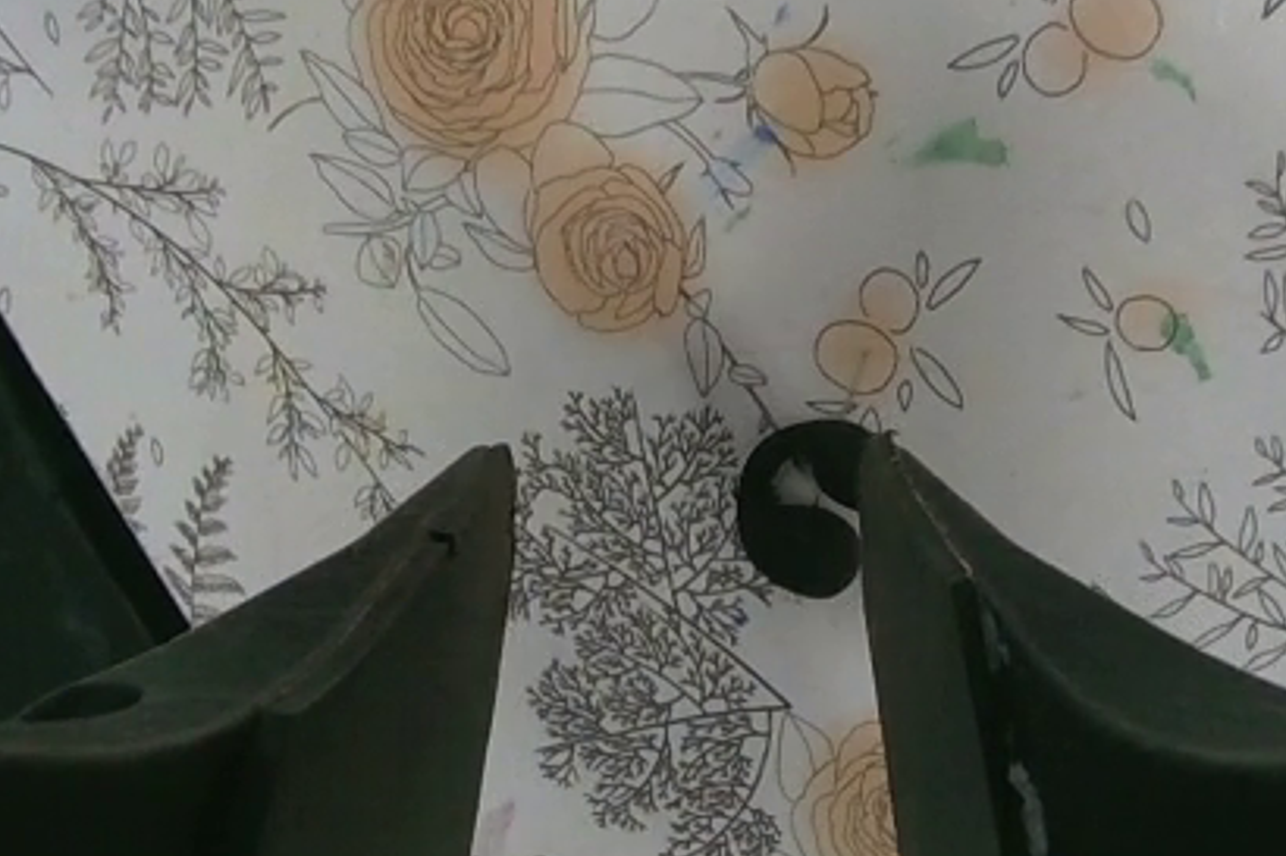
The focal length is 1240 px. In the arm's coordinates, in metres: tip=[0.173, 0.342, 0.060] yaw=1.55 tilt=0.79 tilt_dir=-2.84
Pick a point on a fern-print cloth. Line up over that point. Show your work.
Fern-print cloth: at (1068, 17)
Spot straight below the gripper: (778, 400)
Gap right in the picture ≈ 0.041 m
Gap up in the picture ≈ 0.058 m
Picture right, in the arm's axes = (cos(yaw), sin(yaw)) = (cos(1.55), sin(1.55)) = (0.021, 1.000)
Picture up, in the arm's axes = (-sin(yaw), cos(yaw)) = (-1.000, 0.021)
Move = gap right · picture right + gap up · picture up = 0.041 · (0.021, 1.000) + 0.058 · (-1.000, 0.021) = (-0.057, 0.042) m
Goal = tip + move = (0.173, 0.342) + (-0.057, 0.042) = (0.116, 0.384) m
Distance to move = √((-0.057)² + 0.042²) = 0.071 m
Lined up before the move (within 0.02 m)? 0.071 ≥ 0.02, so no
